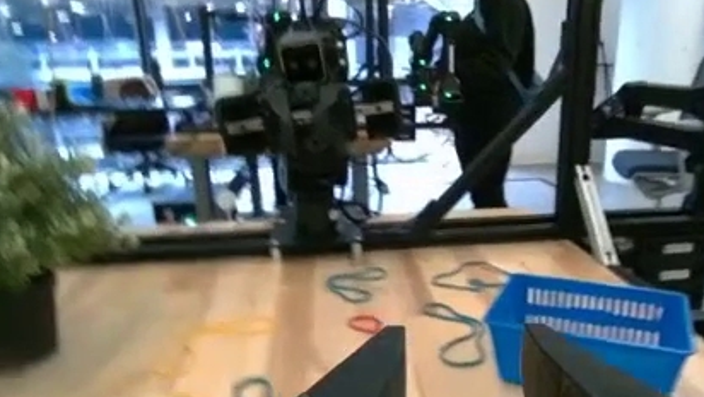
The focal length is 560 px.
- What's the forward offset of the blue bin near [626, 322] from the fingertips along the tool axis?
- roughly 34.8 cm
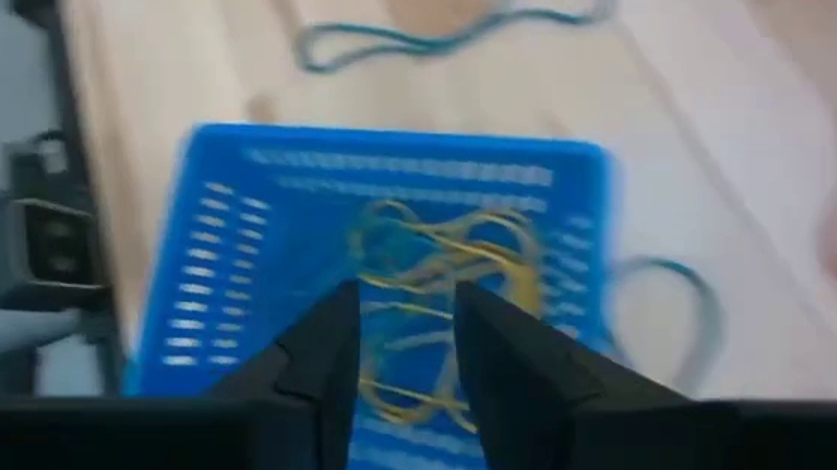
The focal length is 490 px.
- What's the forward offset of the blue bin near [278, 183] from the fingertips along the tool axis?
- roughly 11.6 cm
